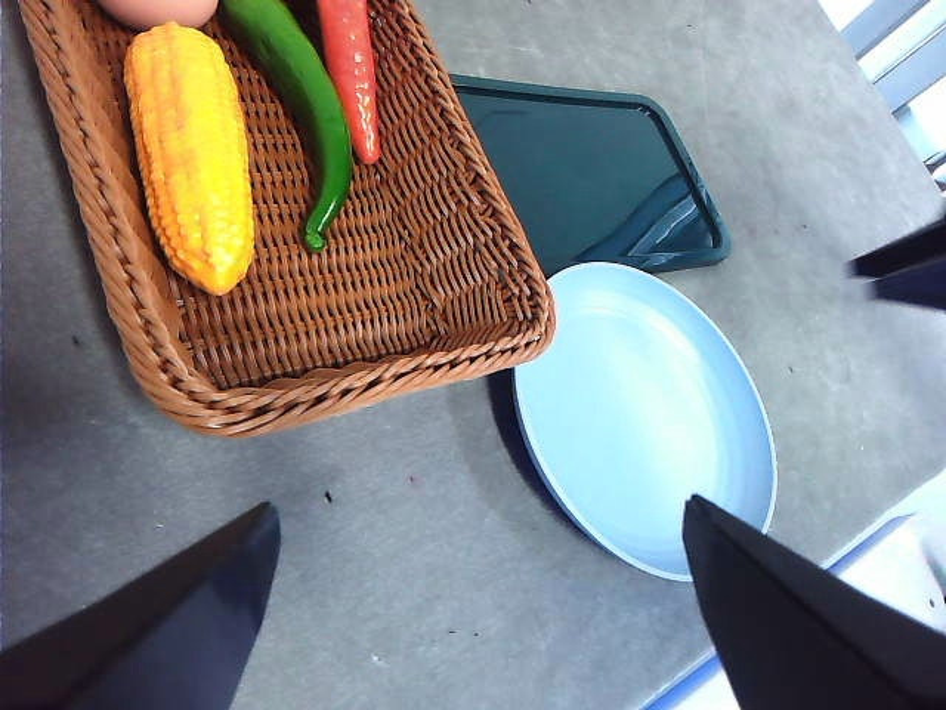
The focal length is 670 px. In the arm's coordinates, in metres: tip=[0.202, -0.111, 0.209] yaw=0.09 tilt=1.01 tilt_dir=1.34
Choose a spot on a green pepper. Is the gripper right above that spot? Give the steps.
Green pepper: at (305, 104)
Where the gripper would land: (270, 669)
Offset right in the picture ~ -0.037 m, ignoring height (the point only appears right of the landing spot because of the viewpoint)
Offset up in the picture ~ 0.265 m
Picture right, in the arm's axes = (cos(yaw), sin(yaw)) = (cos(0.09), sin(0.09)) = (0.996, 0.090)
Picture up, in the arm's axes = (-sin(yaw), cos(yaw)) = (-0.090, 0.996)
Move = offset right * picture right + offset up * picture up = -0.037 * (0.996, 0.090) + 0.265 * (-0.090, 0.996) = (-0.061, 0.261) m
Goal = tip + move = (0.202, -0.111) + (-0.061, 0.261) = (0.141, 0.150) m
Distance to move = sqrt((-0.061)**2 + 0.261**2) = 0.268 m
Lined up (within 0.02 m)? 0.268 >= 0.02, so no
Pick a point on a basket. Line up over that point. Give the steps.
Basket: at (370, 317)
Where the gripper would land: (270, 669)
Offset right in the picture ~ 0.019 m
Offset up in the picture ~ 0.165 m
Picture right, in the arm's axes = (cos(yaw), sin(yaw)) = (cos(0.09), sin(0.09)) = (0.996, 0.090)
Picture up, in the arm's axes = (-sin(yaw), cos(yaw)) = (-0.090, 0.996)
Move = offset right * picture right + offset up * picture up = 0.019 * (0.996, 0.090) + 0.165 * (-0.090, 0.996) = (0.004, 0.166) m
Goal = tip + move = (0.202, -0.111) + (0.004, 0.166) = (0.206, 0.055) m
Distance to move = sqrt(0.004**2 + 0.166**2) = 0.166 m
Lined up to begin with (within 0.02 m)? 0.166 >= 0.02, so no
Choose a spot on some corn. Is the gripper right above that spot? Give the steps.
Corn: at (191, 151)
Where the gripper would land: (270, 669)
Offset right in the picture ~ -0.079 m
Offset up in the picture ~ 0.184 m
Picture right, in the arm's axes = (cos(yaw), sin(yaw)) = (cos(0.09), sin(0.09)) = (0.996, 0.090)
Picture up, in the arm's axes = (-sin(yaw), cos(yaw)) = (-0.090, 0.996)
Move = offset right * picture right + offset up * picture up = -0.079 * (0.996, 0.090) + 0.184 * (-0.090, 0.996) = (-0.095, 0.176) m
Goal = tip + move = (0.202, -0.111) + (-0.095, 0.176) = (0.107, 0.065) m
Distance to move = sqrt((-0.095)**2 + 0.176**2) = 0.200 m
Lined up (within 0.02 m)? 0.200 >= 0.02, so no
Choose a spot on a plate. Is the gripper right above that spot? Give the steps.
Plate: at (649, 413)
Where the gripper would land: (270, 669)
Offset right in the picture ~ 0.213 m
Offset up in the picture ~ 0.162 m
Picture right, in the arm's axes = (cos(yaw), sin(yaw)) = (cos(0.09), sin(0.09)) = (0.996, 0.090)
Picture up, in the arm's axes = (-sin(yaw), cos(yaw)) = (-0.090, 0.996)
Move = offset right * picture right + offset up * picture up = 0.213 * (0.996, 0.090) + 0.162 * (-0.090, 0.996) = (0.198, 0.181) m
Goal = tip + move = (0.202, -0.111) + (0.198, 0.181) = (0.400, 0.070) m
Distance to move = sqrt(0.198**2 + 0.181**2) = 0.268 m
Lined up (within 0.02 m)? 0.268 >= 0.02, so no
